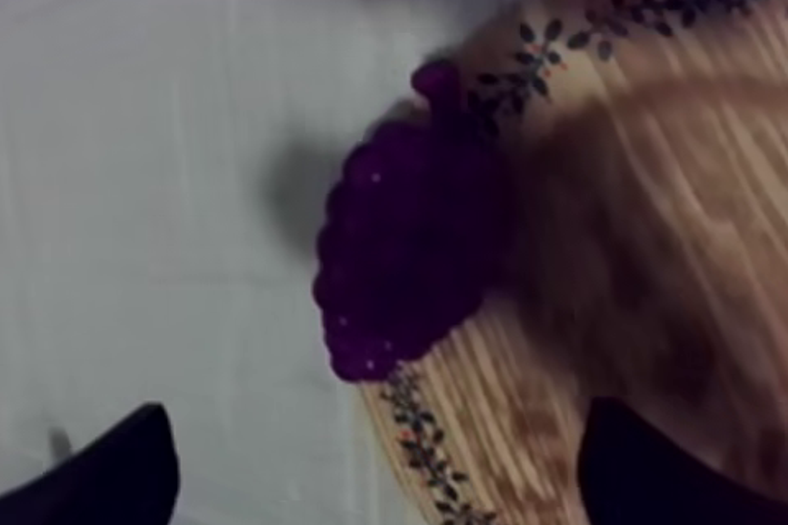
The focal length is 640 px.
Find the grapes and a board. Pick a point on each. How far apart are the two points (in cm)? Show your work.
Grapes: at (407, 263), depth ≈ 21.1 cm
Board: at (719, 222), depth ≈ 21.6 cm
Gap across the image ≈ 11.7 cm
Depth gap = 21.6 − 21.1 = 0.5 cm
Total distance = √(gap across the image² + depth gap²) = √(11.7² + 0.5²) = 11.7 cm
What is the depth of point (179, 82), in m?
0.281
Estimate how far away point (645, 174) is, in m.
0.221
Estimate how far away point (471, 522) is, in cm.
29.0
